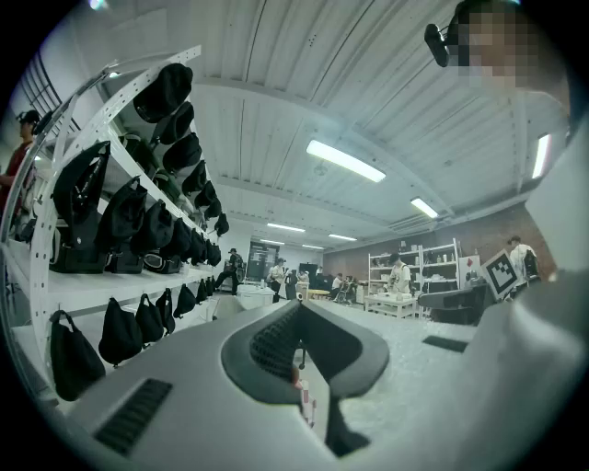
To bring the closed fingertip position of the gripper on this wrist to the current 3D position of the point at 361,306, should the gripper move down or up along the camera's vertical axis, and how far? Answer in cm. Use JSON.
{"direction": "down", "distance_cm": 252.5}

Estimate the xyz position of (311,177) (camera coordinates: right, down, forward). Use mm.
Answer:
(279, -1028, 2453)

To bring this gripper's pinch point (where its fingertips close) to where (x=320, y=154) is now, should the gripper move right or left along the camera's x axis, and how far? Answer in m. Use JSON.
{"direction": "right", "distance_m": 0.275}

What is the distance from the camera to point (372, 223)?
364.3cm

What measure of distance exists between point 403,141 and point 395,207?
6.879 ft

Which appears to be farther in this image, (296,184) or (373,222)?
(373,222)

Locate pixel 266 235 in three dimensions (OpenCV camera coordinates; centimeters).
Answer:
(-112.4, 13.0, 511.2)

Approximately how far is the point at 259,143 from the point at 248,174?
0.821m

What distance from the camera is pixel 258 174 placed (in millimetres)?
2495

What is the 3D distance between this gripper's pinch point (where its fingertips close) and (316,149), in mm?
1659

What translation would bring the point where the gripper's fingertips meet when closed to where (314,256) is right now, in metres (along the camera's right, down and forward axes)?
(0.684, 0.869, 5.182)

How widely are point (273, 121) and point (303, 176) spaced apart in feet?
3.729

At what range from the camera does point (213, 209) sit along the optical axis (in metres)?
1.191

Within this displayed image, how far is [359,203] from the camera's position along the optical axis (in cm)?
313.3

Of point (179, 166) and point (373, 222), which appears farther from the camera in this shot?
point (373, 222)

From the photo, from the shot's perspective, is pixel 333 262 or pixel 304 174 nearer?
pixel 304 174

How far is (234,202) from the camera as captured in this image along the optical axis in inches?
146.25

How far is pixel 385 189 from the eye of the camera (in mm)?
2420

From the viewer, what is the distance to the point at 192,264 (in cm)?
97.3

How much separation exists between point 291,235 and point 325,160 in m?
3.466

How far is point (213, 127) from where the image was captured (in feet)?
4.780

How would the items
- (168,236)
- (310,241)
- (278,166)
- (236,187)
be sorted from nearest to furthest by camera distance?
(168,236), (278,166), (236,187), (310,241)

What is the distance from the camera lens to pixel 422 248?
3.006 m

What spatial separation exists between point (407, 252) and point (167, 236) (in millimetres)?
4780

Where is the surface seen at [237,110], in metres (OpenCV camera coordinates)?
(-0.702, -1.464, 1.269)

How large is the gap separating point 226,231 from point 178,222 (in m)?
1.246

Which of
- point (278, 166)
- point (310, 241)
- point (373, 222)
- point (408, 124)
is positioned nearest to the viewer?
point (408, 124)
